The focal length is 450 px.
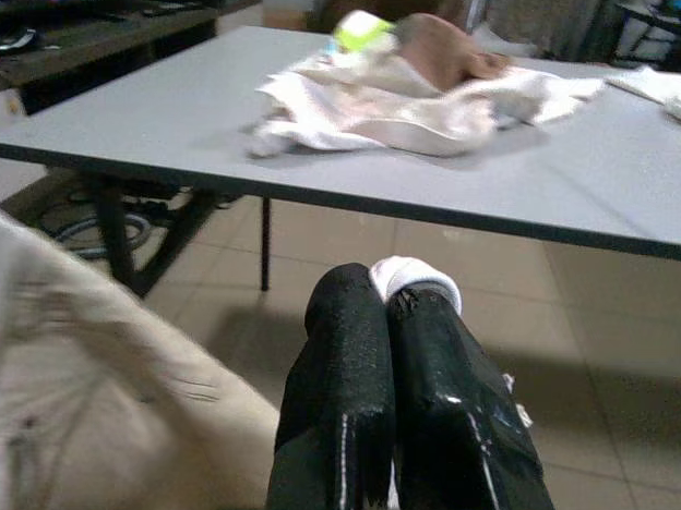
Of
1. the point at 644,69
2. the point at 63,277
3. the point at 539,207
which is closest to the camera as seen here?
the point at 63,277

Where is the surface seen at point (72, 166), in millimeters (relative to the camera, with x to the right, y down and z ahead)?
(-247, -82, 410)

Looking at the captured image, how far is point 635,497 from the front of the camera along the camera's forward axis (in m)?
0.859

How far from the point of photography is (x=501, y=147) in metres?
0.486

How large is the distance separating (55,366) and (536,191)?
392 mm

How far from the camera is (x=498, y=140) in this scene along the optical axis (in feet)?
1.650

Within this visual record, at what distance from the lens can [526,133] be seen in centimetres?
52.5

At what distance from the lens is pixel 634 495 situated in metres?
0.862

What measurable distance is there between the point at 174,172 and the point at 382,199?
0.186 meters

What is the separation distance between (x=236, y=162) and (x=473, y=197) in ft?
0.709

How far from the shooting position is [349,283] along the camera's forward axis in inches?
3.23

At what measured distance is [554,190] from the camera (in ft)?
1.360

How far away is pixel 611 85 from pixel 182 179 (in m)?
0.718

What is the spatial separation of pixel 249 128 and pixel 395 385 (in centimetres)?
44.8

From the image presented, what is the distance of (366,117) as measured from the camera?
17.85 inches

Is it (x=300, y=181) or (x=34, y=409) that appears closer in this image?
(x=34, y=409)

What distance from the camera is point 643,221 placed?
38.0 centimetres

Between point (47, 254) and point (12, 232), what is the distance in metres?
0.016

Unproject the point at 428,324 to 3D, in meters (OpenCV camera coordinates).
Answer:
(0.014, 0.011, 0.071)

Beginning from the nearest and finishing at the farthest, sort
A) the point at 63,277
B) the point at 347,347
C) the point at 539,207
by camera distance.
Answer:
the point at 347,347
the point at 63,277
the point at 539,207

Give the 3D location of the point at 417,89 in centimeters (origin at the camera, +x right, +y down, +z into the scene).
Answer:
(8.5, -18.3, 49.0)

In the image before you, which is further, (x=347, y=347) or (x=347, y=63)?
(x=347, y=63)

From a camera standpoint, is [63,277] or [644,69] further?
[644,69]
